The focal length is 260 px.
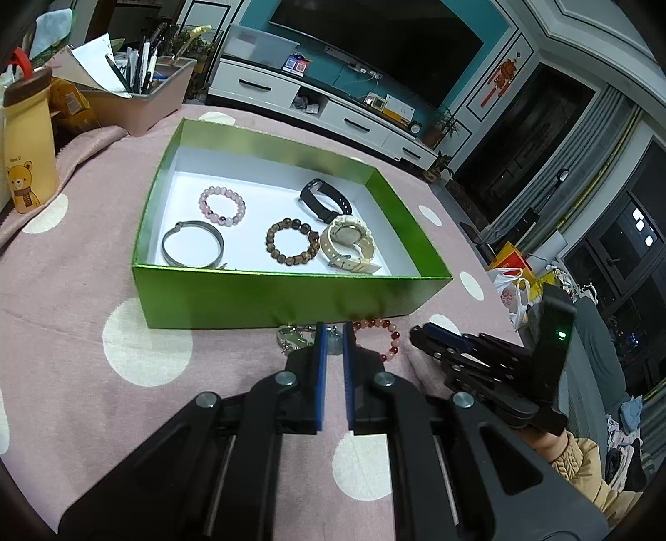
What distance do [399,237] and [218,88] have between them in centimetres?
173.6

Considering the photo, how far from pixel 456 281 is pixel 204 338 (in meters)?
0.401

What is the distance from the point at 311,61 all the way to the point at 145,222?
1983mm

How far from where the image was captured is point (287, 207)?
31.1cm

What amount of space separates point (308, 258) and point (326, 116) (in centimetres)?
178.6

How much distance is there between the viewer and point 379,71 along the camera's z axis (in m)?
1.644

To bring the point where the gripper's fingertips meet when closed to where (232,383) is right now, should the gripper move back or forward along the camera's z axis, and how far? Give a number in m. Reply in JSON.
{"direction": "forward", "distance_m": 0.025}

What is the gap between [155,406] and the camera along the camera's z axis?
0.115 metres

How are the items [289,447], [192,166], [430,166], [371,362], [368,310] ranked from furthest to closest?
[430,166], [192,166], [368,310], [289,447], [371,362]

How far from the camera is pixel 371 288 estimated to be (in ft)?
0.643

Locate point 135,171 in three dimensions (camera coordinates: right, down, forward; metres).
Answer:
(-0.236, -0.111, 0.223)

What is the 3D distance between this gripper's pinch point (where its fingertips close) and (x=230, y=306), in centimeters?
7.0

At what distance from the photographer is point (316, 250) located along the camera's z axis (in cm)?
27.3

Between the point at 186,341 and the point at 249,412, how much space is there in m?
0.126

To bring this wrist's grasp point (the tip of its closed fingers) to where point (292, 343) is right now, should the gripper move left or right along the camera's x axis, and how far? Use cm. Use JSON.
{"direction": "left", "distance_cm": 3.2}

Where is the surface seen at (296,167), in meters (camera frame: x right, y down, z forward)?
(-0.047, -0.126, 0.314)

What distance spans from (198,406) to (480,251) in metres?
2.351

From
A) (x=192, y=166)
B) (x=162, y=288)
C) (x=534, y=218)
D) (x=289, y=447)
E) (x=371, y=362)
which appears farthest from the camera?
(x=534, y=218)

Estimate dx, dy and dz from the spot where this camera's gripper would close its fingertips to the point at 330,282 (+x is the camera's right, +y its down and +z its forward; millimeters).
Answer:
(-2, -22, 38)

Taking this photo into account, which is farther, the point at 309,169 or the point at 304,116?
the point at 304,116

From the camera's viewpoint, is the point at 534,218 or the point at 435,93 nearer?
the point at 534,218

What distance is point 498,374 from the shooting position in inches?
6.66

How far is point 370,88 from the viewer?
5.923 feet

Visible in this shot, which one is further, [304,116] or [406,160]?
[406,160]

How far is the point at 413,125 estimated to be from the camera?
203.2cm

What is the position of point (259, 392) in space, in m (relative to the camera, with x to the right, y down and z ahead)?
(-0.023, 0.041, 0.071)

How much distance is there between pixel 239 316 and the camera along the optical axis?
168mm
